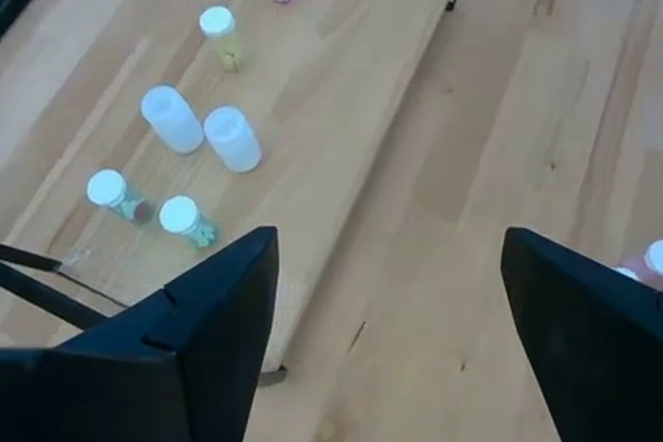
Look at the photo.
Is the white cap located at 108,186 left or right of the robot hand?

left

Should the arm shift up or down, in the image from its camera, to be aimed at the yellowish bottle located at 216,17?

up

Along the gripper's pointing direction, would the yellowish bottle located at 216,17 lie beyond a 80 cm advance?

No.

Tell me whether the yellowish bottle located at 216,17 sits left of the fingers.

Yes.

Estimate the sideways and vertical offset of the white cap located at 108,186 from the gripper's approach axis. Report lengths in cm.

18.2 to the left / 8.1 down

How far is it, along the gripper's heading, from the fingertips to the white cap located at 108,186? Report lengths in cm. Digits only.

24.2

